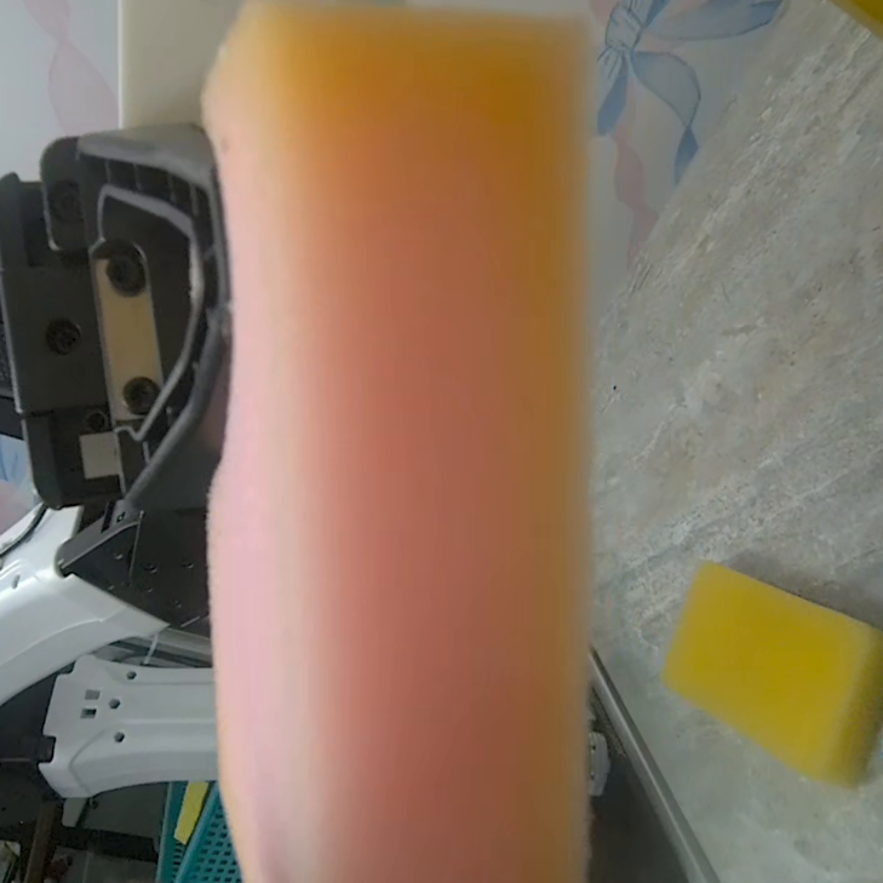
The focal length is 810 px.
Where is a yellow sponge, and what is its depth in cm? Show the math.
Location: (786, 666)
Opposite edges: (674, 634), (882, 718)
Span in the image = sqrt((882 - 674)^2 + (718 - 634)^2) = 224 px
Physical span: about 10.9 cm
Distance from the camera = focal length * physical span / span in the image = 810 * 10.9 / 224 = 39.4 cm
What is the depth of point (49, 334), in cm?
17.0
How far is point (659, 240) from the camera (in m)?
0.622
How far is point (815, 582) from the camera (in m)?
0.415
